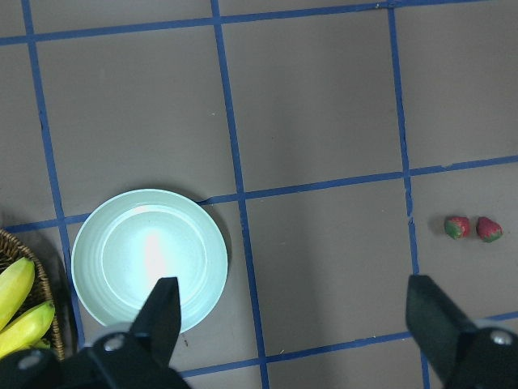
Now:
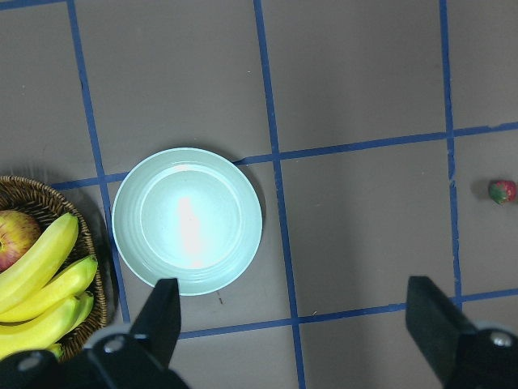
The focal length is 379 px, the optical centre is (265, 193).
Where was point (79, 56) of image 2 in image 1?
[40, 96]
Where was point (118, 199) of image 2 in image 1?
[78, 242]
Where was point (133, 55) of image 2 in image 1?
[97, 96]
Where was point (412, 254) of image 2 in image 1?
[375, 290]
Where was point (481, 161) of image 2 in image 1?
[436, 198]
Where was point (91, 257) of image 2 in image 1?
[48, 303]
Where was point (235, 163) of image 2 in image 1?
[200, 203]
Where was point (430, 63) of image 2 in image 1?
[386, 107]
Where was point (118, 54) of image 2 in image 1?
[81, 95]
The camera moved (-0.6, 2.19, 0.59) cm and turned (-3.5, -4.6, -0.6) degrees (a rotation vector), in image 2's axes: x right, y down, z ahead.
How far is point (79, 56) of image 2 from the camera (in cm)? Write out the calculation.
Match in image 1: (40, 96)
Lens distortion: small
Without the rotation = (40, 96) rotated by (3.5, 4.6, 0.6) degrees = (77, 74)
Disparity in y = 74 - 56 = 18 px
Pixels from centre = 74 - 193 = -119 px
Depth = (focal length * move down - pixels from centre * move ahead) / disparity = (379 * 2.19 - (-119) * 0.59) / 18 = (830.01 - (-70.21)) / 18 = 900.22 / 18 = 50.0 cm
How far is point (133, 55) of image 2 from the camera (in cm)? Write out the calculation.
Match in image 1: (97, 96)
Lens distortion: small
Without the rotation = (97, 96) rotated by (3.5, 4.6, 0.6) degrees = (131, 73)
Disparity in y = 73 - 55 = 18 px
Pixels from centre = 73 - 193 = -120 px
Depth = (focal length * move down - pixels from centre * move ahead) / disparity = (379 * 2.19 - (-120) * 0.59) / 18 = (830.01 - (-70.8)) / 18 = 900.81 / 18 = 50.0 cm
